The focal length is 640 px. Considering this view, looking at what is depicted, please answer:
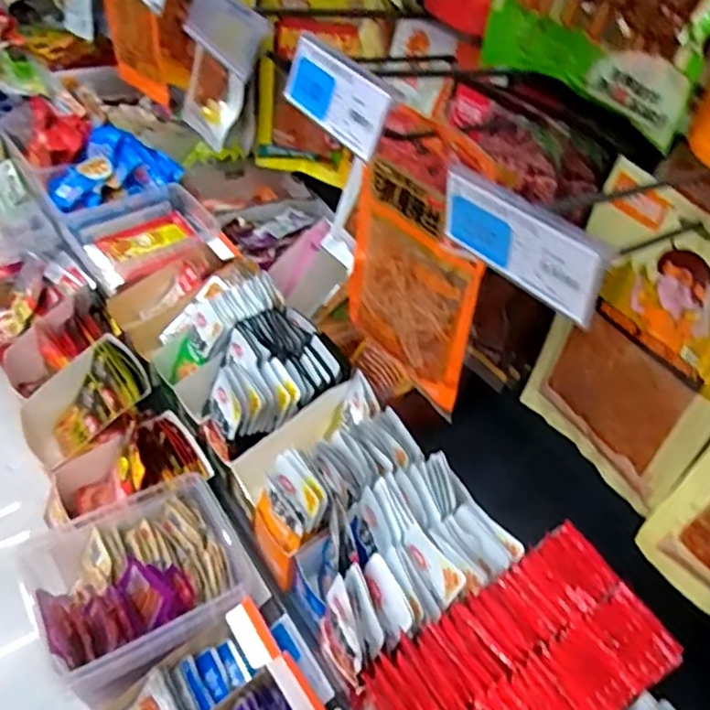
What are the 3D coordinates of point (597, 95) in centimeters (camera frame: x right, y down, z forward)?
(16.3, -17.4, 43.1)

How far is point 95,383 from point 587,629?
62.9cm

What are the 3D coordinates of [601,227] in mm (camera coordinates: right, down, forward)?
(192, -99, 498)

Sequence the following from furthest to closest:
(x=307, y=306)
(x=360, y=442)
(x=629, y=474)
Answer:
(x=307, y=306) → (x=360, y=442) → (x=629, y=474)

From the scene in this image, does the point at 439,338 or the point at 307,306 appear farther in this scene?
the point at 307,306

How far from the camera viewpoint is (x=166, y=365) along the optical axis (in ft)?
2.788

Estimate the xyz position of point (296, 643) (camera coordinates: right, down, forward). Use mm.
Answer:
(-60, 297, 660)

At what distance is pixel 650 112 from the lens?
1.310 ft

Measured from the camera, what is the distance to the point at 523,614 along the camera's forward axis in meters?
0.544

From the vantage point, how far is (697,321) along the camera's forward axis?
1.472ft

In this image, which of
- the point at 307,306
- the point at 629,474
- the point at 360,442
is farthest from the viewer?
the point at 307,306

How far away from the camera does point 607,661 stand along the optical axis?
20.56 inches

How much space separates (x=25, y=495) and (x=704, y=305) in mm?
1317

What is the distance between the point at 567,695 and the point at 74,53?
1.543 metres

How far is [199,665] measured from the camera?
62.6cm

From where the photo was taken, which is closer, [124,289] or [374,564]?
[374,564]

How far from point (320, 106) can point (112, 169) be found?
76.6cm

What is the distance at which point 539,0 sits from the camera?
428 mm

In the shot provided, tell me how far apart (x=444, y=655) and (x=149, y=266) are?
0.664 m

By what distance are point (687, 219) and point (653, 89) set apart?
0.306 ft

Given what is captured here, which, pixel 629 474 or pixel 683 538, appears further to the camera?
pixel 629 474

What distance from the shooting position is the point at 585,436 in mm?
580

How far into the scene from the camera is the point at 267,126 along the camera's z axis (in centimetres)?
93.6
